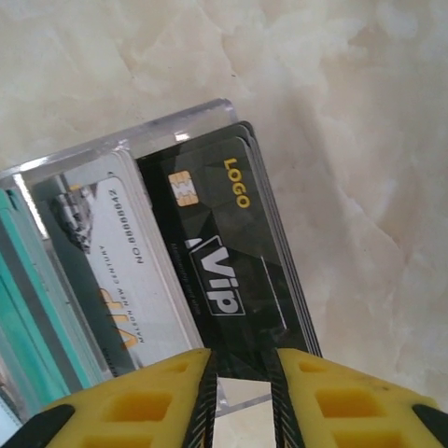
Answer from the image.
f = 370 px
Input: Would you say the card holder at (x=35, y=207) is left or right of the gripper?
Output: left
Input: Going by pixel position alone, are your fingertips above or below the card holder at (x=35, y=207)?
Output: below
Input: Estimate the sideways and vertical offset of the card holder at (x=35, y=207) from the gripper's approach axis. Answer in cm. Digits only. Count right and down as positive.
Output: [-6.6, -2.8]
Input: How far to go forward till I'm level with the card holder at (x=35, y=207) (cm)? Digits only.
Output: 3.8
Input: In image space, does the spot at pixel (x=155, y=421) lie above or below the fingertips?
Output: below
